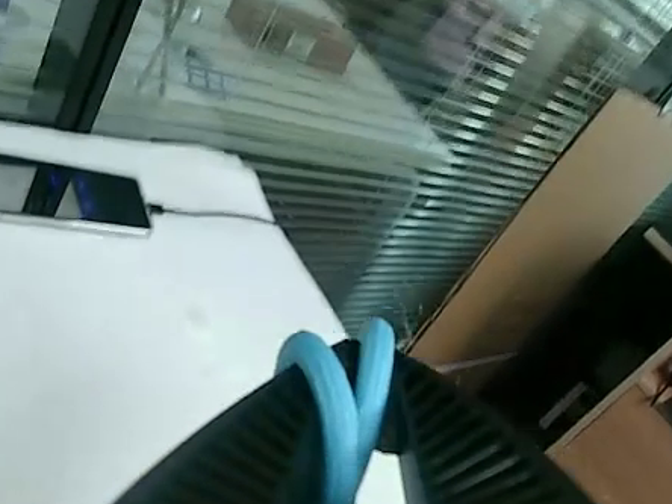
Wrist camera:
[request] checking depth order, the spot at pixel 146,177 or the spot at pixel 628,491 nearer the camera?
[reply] the spot at pixel 146,177
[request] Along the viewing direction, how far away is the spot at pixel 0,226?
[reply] approximately 559 mm
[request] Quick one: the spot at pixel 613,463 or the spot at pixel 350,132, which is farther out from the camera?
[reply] the spot at pixel 613,463
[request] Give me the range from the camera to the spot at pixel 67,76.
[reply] approximately 745 mm
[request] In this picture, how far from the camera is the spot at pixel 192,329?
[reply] approximately 575 mm
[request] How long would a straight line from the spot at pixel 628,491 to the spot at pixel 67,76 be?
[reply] approximately 1258 mm
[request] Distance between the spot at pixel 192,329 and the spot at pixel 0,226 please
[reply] approximately 164 mm
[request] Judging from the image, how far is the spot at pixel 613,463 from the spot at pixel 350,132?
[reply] approximately 896 mm
